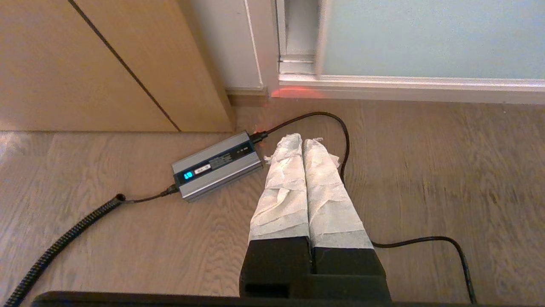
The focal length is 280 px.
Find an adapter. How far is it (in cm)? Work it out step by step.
Location: (228, 160)
Edge pixels: (176, 185), (255, 149)
Apparent size = √((255 − 176)² + (185 − 149)²) = 87 px
True size ≈ 22.8 cm
Distance = focal length × true size / apparent size = 280 × 22.8 / 87 = 73.4 cm
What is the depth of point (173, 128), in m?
0.809
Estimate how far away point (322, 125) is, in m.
0.830
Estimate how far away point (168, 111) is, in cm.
72.4
